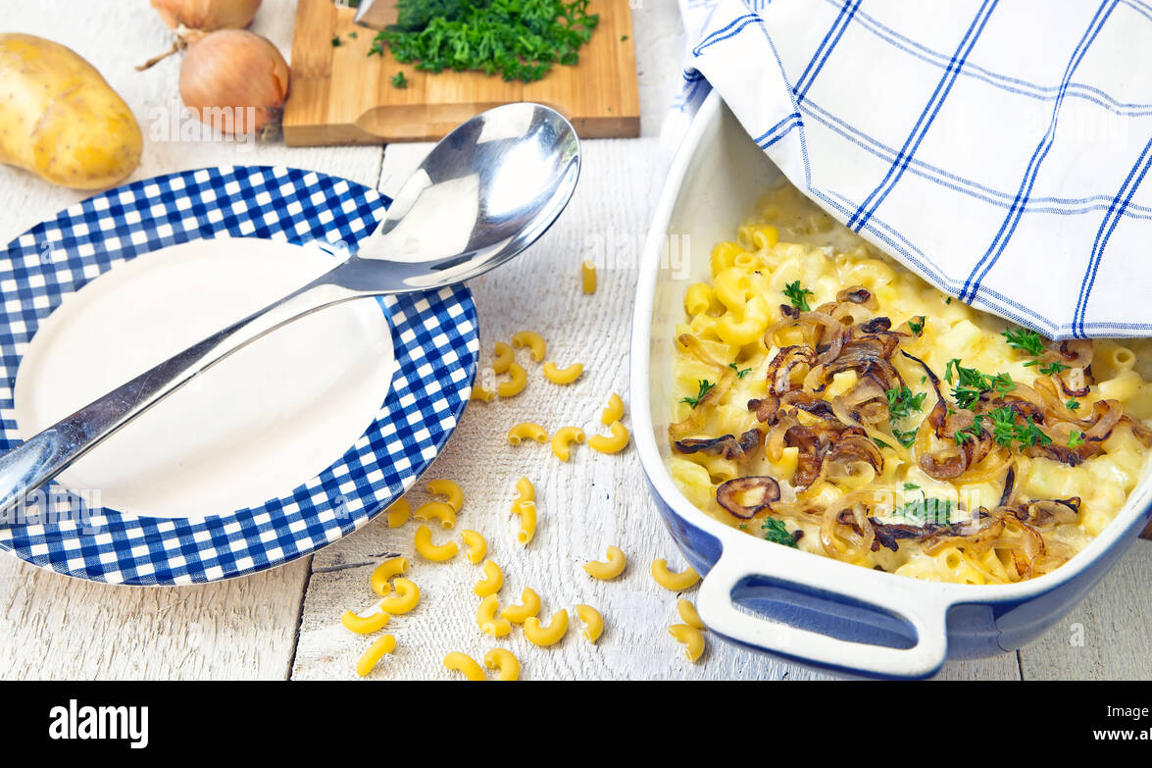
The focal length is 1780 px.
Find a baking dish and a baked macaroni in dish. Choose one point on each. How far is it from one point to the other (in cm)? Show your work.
Baking dish: at (829, 587), depth ~ 61.0 cm
Baked macaroni in dish: at (895, 411), depth ~ 70.4 cm
Difference in the image plane ~ 6.5 cm
Depth difference = 70.4 - 61.0 = 9.4 cm
Distance = sqrt(difference in the image plane**2 + depth difference**2) = sqrt(6.5**2 + 9.4**2) = 11.4 cm
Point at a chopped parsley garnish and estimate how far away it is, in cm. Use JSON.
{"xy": [488, 21], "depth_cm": 94.5}
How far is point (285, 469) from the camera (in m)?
0.74
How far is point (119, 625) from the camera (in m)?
0.72
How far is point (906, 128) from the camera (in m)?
0.76
